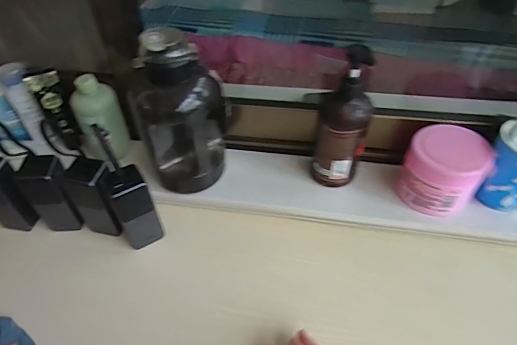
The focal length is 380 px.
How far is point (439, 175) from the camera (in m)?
0.503
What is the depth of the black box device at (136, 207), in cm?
55.5
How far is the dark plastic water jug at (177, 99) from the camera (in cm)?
54.7
